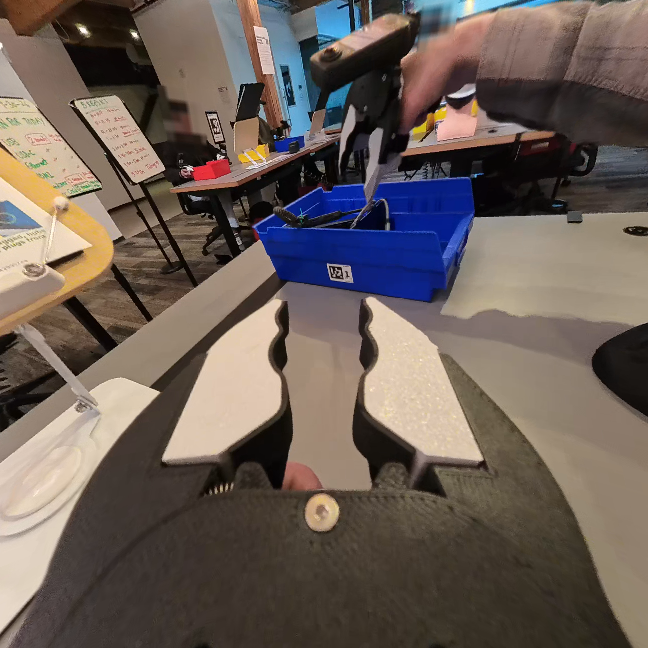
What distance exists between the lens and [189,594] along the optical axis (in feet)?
0.13

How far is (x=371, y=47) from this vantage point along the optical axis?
0.29m

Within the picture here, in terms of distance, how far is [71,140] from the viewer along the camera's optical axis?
491.4 centimetres

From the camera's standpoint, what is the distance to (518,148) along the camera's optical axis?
125.6 cm

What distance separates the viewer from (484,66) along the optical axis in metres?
0.29

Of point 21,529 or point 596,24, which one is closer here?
point 21,529

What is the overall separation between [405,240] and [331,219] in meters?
0.15

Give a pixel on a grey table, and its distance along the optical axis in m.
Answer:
[525, 280], 0.366 m

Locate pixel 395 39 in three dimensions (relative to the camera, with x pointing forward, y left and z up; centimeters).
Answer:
(29.2, -7.7, 30.5)

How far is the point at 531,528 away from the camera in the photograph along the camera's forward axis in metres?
0.05

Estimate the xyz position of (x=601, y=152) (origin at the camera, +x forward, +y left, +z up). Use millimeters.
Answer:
(3239, -3303, 2048)

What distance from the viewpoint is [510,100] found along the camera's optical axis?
0.991 ft

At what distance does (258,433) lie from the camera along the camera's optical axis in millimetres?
67

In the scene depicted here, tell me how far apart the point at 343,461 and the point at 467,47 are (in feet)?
1.43

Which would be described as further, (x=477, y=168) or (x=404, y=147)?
(x=477, y=168)

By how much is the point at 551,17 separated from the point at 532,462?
1.365ft

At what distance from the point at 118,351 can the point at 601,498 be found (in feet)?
1.82

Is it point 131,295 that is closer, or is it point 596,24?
point 596,24
